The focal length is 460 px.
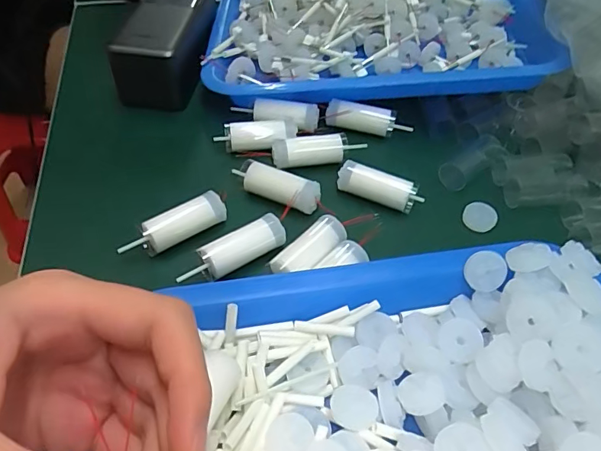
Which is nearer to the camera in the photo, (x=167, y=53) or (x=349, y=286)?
(x=349, y=286)

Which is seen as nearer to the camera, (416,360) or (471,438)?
(471,438)

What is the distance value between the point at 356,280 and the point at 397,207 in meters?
0.089

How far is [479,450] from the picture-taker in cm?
17.3

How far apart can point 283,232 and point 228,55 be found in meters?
0.193

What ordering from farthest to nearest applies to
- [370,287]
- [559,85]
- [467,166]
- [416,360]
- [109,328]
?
[559,85]
[467,166]
[370,287]
[416,360]
[109,328]

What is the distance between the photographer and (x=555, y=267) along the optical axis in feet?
0.756

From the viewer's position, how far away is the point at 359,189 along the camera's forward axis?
0.307 metres

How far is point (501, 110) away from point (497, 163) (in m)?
0.051

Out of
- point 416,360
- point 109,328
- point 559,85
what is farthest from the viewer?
point 559,85

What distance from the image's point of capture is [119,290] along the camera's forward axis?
0.469ft

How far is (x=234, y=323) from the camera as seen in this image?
225mm

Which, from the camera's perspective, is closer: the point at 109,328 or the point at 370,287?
the point at 109,328

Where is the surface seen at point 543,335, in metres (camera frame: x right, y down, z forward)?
(0.108, 0.049, 0.206)

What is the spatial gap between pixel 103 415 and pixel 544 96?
0.373 metres

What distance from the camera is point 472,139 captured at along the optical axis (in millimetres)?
343

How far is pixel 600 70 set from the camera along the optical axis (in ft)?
1.025

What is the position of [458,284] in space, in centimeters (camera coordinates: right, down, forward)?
(8.4, 3.2, 24.7)

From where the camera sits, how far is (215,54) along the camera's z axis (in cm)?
38.2

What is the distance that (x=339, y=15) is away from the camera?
15.14 inches

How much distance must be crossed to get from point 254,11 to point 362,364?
35.0cm

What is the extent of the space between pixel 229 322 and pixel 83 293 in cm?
9.3

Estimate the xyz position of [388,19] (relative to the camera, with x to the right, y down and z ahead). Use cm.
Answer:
(7.4, -17.1, 38.5)
